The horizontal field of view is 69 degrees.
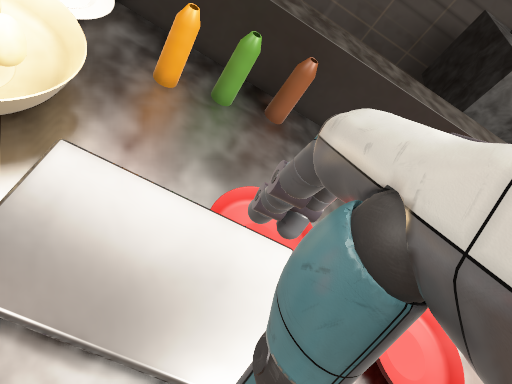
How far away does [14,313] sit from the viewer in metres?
0.425

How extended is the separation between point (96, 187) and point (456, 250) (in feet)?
1.799

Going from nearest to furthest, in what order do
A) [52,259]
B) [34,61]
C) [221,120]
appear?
[52,259], [34,61], [221,120]

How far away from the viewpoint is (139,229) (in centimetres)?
54.1

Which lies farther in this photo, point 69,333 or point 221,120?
point 221,120

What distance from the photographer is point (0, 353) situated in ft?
1.369

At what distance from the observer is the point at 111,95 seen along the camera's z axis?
73.1cm

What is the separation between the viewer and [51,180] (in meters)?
0.526

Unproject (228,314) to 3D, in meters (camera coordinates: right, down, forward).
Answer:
(-0.039, 0.173, 0.526)

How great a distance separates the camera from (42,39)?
0.687 m

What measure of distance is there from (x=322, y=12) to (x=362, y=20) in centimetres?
19.6

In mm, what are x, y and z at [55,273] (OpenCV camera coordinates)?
(-250, 101, 464)

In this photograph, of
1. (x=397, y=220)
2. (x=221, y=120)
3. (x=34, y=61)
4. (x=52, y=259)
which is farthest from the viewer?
(x=221, y=120)

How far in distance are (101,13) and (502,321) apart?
0.960 metres

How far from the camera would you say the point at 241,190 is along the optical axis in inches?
27.10

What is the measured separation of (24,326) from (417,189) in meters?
0.481

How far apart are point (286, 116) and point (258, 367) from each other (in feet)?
2.845

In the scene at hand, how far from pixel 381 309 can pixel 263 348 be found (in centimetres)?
4.7

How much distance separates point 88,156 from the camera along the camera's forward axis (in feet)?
1.872

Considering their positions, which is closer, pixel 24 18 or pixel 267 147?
pixel 24 18

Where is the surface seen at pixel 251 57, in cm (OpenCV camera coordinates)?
(-1.0, -28.8, 79.7)

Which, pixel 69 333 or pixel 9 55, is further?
pixel 9 55

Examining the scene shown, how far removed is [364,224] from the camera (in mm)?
96
